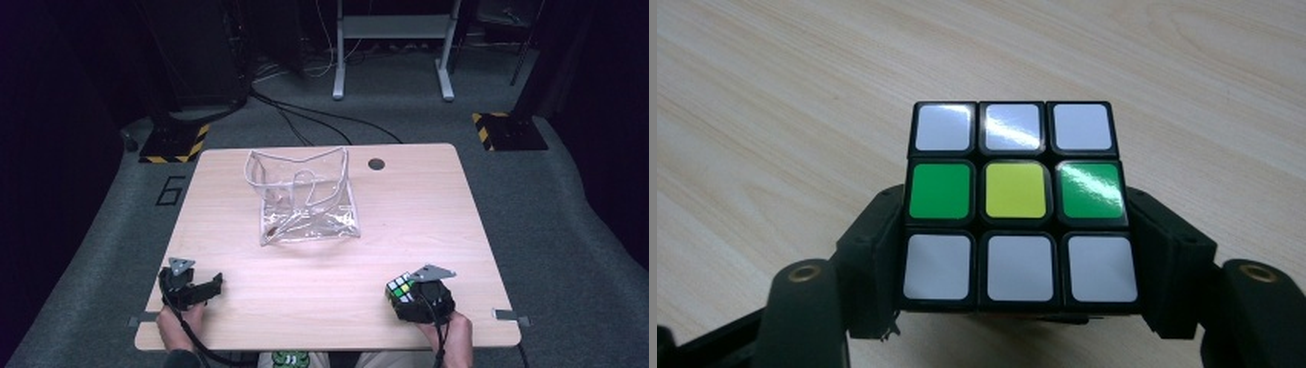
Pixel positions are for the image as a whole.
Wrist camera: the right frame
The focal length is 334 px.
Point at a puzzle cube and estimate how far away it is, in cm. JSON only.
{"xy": [1022, 206], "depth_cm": 7.4}
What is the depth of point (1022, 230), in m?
0.07
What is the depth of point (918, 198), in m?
0.08
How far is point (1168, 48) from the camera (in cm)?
17.3
